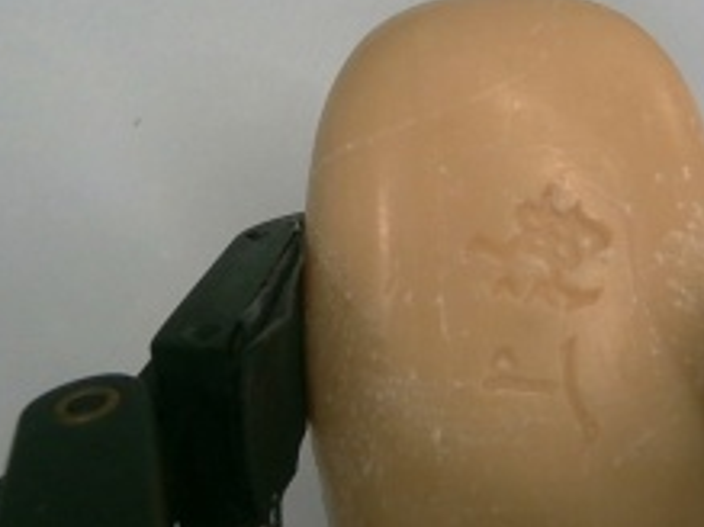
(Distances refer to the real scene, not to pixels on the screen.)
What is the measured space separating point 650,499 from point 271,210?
5.35 inches

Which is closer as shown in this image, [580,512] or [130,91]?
[580,512]

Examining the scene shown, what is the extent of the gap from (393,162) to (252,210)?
114mm

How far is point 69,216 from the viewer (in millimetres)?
192

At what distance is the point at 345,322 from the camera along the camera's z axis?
0.081 meters

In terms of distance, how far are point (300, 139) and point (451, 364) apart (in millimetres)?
131

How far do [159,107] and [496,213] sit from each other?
0.145 m

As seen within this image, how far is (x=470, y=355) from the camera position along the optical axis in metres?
0.075

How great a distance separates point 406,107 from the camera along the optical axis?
8.3 cm

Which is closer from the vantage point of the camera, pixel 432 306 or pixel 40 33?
pixel 432 306

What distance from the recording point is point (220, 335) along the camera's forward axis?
72mm

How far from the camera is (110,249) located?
0.622ft

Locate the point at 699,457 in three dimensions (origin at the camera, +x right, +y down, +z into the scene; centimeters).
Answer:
(3.9, 2.2, 7.4)

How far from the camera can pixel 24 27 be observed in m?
0.206

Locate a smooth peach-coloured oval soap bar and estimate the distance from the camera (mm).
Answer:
[522,287], 74 mm

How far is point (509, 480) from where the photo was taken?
7.2 cm

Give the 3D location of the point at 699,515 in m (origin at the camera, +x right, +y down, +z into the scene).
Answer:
(0.038, 0.028, 0.074)
